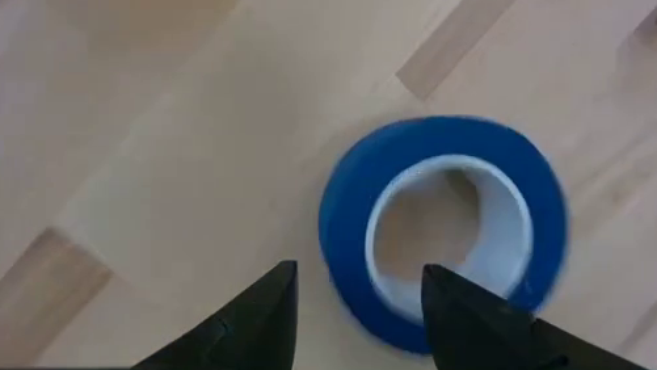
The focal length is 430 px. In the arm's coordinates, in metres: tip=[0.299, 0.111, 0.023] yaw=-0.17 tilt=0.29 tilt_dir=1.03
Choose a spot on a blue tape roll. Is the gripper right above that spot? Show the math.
Blue tape roll: at (443, 227)
Spot straight below the gripper: (356, 274)
Error right in the picture ≈ 0.033 m
Error up in the picture ≈ 0.010 m
Picture right, in the arm's axes = (cos(yaw), sin(yaw)) = (cos(-0.17), sin(-0.17)) = (0.986, -0.169)
Picture up, in the arm's axes = (-sin(yaw), cos(yaw)) = (0.169, 0.986)
Move = error right * picture right + error up * picture up = 0.033 * (0.986, -0.169) + 0.010 * (0.169, 0.986) = (0.034, 0.004) m
Goal = tip + move = (0.299, 0.111) + (0.034, 0.004) = (0.333, 0.115) m
Length of the move = sqrt(0.034^2 + 0.004^2) = 0.034 m
Lined up (within 0.02 m)? 0.034 >= 0.02, so no
